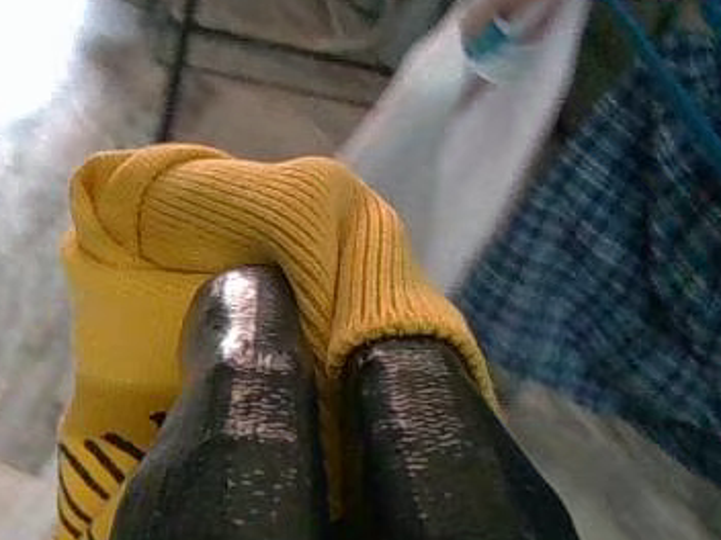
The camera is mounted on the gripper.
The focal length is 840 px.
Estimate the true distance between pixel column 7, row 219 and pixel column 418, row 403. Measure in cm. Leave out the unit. 113.8
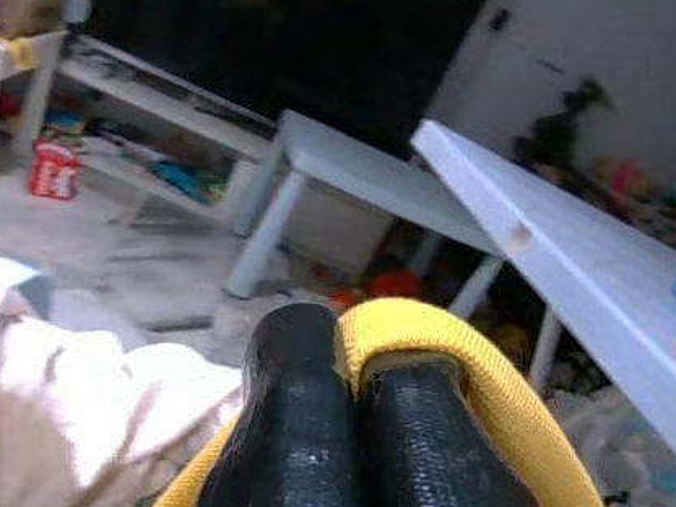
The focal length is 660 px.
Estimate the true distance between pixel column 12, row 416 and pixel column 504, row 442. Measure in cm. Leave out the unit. 23.1
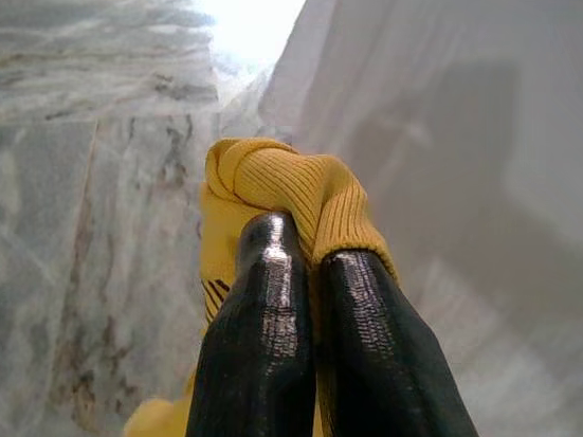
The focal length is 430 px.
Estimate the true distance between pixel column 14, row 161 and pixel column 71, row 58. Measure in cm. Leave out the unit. 38.2
